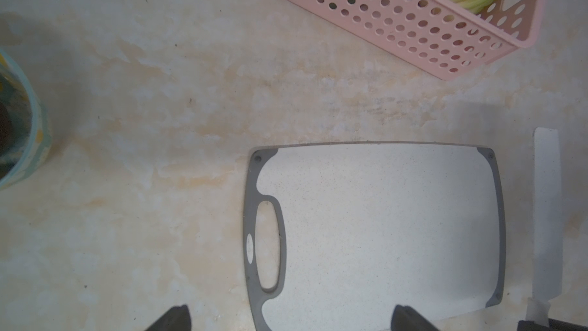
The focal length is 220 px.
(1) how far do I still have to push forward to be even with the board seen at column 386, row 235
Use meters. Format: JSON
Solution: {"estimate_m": 0.143}
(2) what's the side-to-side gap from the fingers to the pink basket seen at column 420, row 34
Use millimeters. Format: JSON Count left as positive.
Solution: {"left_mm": -145}
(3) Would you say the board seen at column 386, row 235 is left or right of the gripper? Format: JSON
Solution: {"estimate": "right"}
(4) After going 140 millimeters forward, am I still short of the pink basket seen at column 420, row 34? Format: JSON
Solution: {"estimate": true}
